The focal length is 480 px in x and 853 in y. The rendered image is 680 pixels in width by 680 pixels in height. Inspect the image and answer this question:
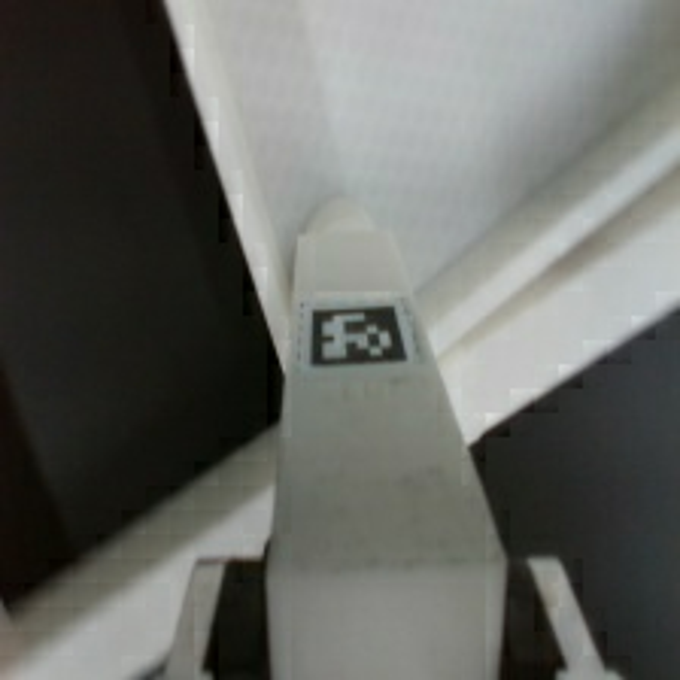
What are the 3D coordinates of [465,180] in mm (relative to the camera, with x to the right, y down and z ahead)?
(48, -34, 188)

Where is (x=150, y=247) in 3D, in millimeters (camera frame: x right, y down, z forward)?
(-75, -19, 186)

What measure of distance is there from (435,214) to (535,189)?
0.04 m

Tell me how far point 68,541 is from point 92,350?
51mm

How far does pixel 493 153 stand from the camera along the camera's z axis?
187mm

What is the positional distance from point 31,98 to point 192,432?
0.09 m

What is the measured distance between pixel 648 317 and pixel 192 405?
0.17 metres

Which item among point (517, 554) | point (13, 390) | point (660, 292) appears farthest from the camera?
point (517, 554)

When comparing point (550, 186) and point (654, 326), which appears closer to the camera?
point (550, 186)

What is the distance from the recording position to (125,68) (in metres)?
0.17

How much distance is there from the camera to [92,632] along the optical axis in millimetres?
179

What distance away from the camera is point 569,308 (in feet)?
0.56

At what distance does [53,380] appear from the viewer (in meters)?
0.19

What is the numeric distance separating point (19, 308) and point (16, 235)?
16 millimetres

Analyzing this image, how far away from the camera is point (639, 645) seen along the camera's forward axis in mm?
239

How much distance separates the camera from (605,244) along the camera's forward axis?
17.1 cm

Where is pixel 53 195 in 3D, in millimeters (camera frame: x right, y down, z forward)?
(-109, -29, 180)

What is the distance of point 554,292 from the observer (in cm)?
17.0

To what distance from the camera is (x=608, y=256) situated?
169 millimetres

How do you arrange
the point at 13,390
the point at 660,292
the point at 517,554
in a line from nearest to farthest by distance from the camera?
1. the point at 660,292
2. the point at 13,390
3. the point at 517,554

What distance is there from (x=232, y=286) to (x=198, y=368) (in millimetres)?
24

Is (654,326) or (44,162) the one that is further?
(654,326)

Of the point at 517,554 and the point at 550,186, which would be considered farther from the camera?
the point at 517,554
